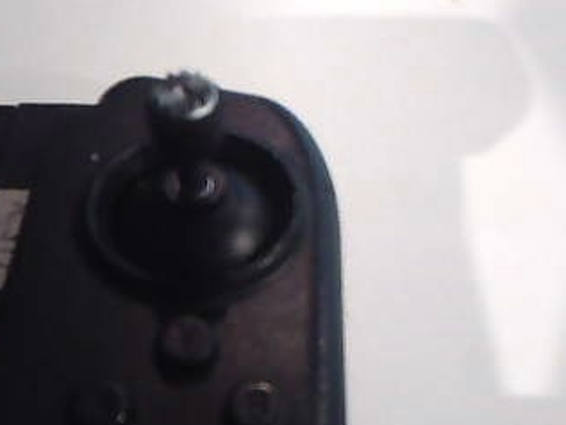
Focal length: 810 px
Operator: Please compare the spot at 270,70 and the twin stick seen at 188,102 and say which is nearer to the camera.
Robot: twin stick seen at 188,102
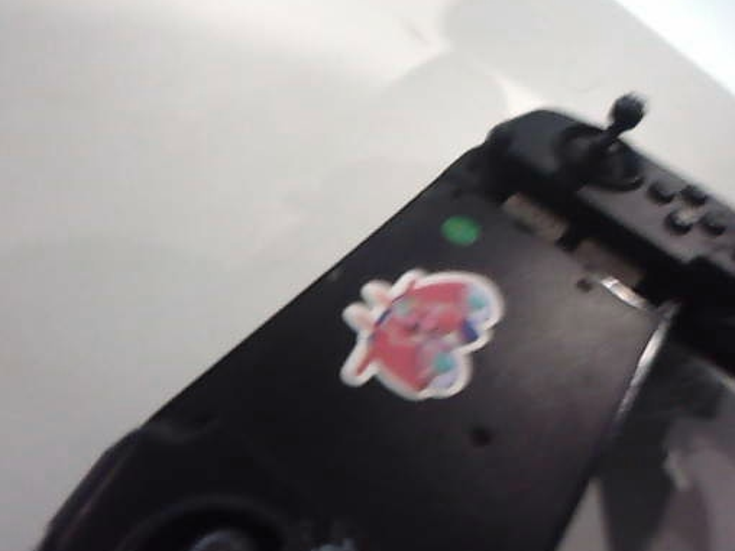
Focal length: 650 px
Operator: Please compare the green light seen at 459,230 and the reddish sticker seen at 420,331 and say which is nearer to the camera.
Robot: reddish sticker
